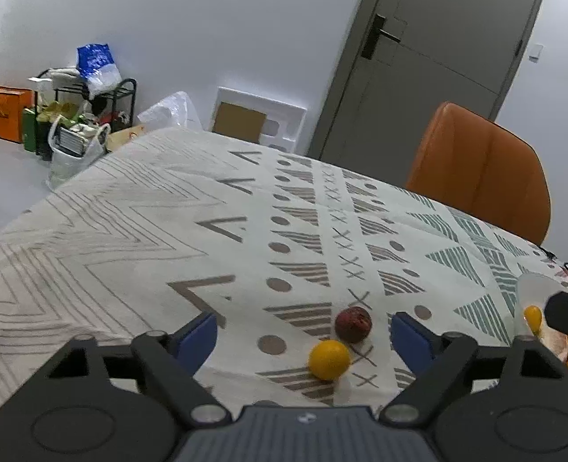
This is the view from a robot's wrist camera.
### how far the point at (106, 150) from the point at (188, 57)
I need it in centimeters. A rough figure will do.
Best guess: 62 centimeters.

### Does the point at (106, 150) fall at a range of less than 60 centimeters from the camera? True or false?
false

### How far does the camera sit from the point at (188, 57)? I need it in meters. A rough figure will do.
Its depth is about 1.46 meters.

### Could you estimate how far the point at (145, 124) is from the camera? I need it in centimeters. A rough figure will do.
That's 143 centimeters.

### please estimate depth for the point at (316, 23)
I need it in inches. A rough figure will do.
It's about 52 inches away.

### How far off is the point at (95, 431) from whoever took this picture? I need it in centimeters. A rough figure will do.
Around 5 centimeters.

